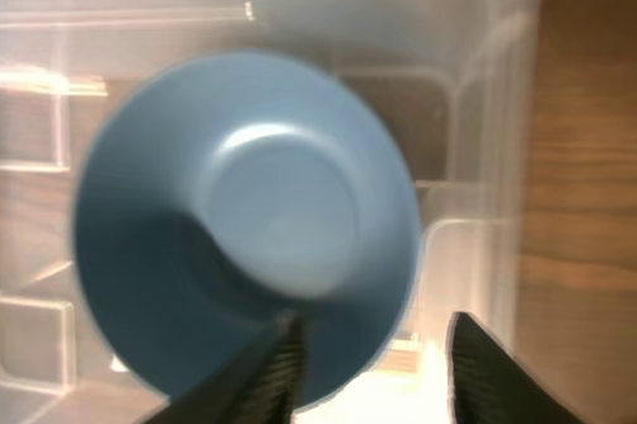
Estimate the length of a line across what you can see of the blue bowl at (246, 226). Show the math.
Actual span ≈ 17.0 cm
Opposite edges: (76, 216), (418, 236)
Span in the image = √((418 − 76)² + (236 − 216)²) = 343 px
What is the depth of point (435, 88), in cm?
25.6
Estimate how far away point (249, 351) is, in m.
0.077
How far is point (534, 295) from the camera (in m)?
0.253
